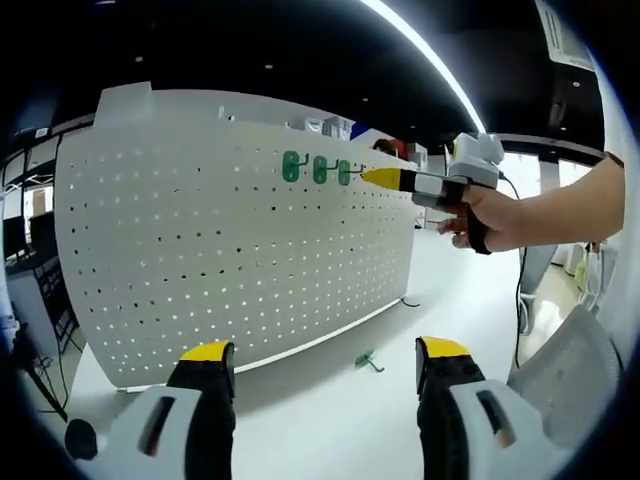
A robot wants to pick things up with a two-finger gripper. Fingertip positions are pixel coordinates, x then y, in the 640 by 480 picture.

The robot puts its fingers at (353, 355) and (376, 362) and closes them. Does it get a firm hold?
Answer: Yes

